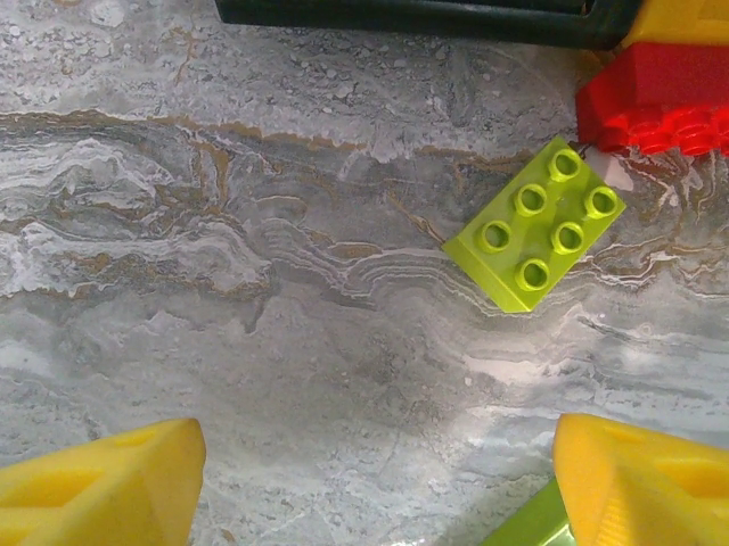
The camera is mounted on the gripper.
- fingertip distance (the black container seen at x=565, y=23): 12.6 cm.
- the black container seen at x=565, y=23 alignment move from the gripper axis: Right: 5.5 cm, then up: 8.2 cm.
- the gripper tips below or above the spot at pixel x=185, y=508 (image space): Above.
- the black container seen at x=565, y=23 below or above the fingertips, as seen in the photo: Above.
